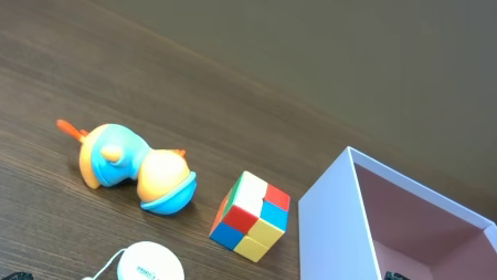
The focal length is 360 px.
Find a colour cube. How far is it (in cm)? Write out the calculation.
Location: (249, 227)
Edges: (235, 250), (271, 185)
Apparent size = √((271 - 235)² + (250 - 185)²) = 74 px
Actual size ≈ 6.7 cm
Distance = focal length · actual size / apparent size = 360 · 6.7 / 74 = 32.6 cm
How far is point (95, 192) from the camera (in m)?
0.303
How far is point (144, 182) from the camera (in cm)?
28.9
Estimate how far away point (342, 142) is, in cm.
59.1
